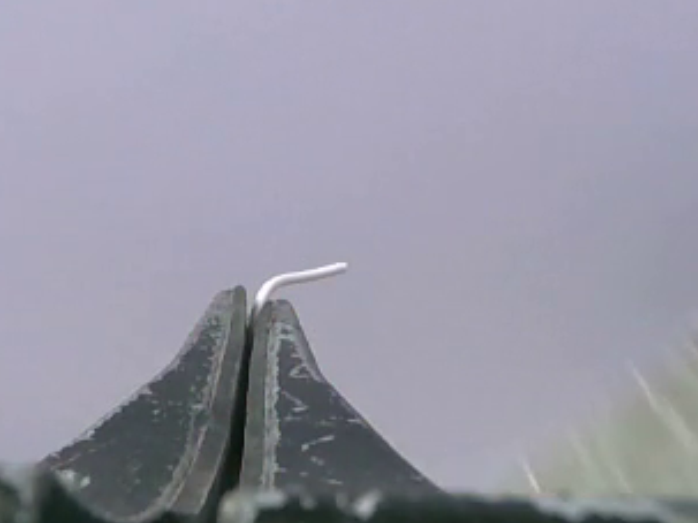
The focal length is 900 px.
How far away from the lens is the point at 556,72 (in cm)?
80.3

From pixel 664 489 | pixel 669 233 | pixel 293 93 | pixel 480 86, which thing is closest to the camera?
pixel 293 93

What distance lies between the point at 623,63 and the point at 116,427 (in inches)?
32.07

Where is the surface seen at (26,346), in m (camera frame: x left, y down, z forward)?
(0.246, 0.065, 0.679)

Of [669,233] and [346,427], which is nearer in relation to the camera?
[346,427]

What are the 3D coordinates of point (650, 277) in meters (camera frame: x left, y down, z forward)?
(-0.303, 0.015, 0.928)

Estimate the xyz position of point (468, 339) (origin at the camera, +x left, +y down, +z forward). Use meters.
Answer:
(-0.111, 0.072, 0.856)

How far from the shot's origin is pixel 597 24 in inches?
31.71

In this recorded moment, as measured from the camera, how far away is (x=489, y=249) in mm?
834

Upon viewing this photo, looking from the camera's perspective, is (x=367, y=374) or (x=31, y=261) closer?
(x=31, y=261)

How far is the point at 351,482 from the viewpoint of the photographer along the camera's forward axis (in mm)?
78

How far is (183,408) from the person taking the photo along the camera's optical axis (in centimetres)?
9.4

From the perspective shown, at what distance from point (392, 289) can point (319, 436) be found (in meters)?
0.715

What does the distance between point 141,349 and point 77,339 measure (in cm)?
5.3

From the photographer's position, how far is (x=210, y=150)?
691 millimetres

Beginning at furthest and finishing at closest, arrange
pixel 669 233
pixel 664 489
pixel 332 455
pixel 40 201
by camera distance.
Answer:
pixel 669 233
pixel 664 489
pixel 40 201
pixel 332 455

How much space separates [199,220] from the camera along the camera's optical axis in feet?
2.313

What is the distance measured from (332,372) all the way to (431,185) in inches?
7.29

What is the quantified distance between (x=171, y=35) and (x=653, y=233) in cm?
52.3

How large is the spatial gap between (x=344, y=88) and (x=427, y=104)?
79mm

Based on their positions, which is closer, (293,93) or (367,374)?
(293,93)

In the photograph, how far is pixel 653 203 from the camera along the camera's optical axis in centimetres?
89.9

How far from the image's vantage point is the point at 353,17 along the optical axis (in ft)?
2.314
